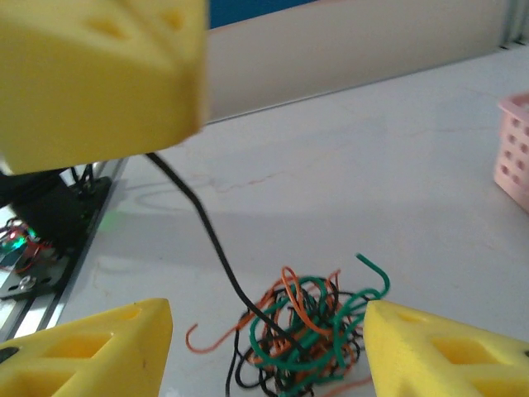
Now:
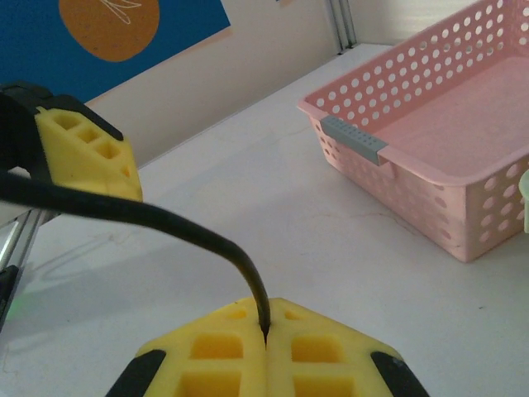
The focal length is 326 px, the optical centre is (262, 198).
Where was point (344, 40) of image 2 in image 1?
[513, 32]
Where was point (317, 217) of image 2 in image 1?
[477, 247]
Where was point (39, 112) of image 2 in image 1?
moved
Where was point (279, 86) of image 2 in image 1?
[415, 67]
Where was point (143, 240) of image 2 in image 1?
[248, 197]
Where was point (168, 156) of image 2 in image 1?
[280, 111]
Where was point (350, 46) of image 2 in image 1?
[520, 41]
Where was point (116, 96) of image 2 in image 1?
[243, 30]
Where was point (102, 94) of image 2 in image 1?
[230, 24]
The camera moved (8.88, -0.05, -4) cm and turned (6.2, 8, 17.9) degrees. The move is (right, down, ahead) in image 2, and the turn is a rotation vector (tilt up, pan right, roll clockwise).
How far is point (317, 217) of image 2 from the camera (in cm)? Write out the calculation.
In image 1: (477, 247)
Lens distortion: small
Without the rotation = (477, 247) rotated by (-6.2, -8, -17.9) degrees = (429, 220)
Shift in x = 429 − 317 = 112 px
Pixels from centre = 429 − 262 = 167 px
Depth = (focal length × move right − pixels from centre × move ahead) ÷ shift = (326 × 8.88 − 167 × (-4)) ÷ 112 = (2894.88 − (-668)) ÷ 112 = 3562.88 ÷ 112 = 31.8 cm
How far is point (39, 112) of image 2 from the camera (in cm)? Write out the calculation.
In image 1: it moved, so can't triangulate
Depth by eye ≈ 15.4 cm
